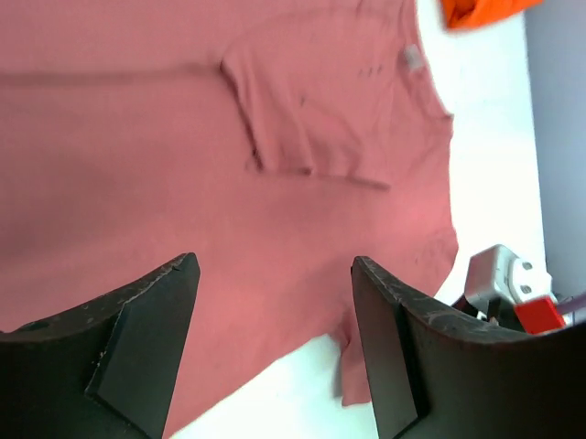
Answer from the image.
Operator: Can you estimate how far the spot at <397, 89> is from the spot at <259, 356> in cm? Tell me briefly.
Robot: About 31.7 cm.
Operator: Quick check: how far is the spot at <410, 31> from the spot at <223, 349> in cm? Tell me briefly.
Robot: Somewhere around 39.3 cm.
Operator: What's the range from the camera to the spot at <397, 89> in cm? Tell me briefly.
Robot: Roughly 39.9 cm from the viewpoint.
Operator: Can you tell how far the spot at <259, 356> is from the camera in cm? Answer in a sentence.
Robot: I'd say 32.7 cm.
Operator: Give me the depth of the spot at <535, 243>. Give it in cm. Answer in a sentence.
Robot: The spot at <535, 243> sits about 58.0 cm away.
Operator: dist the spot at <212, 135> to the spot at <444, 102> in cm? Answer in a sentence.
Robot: I get 30.7 cm.
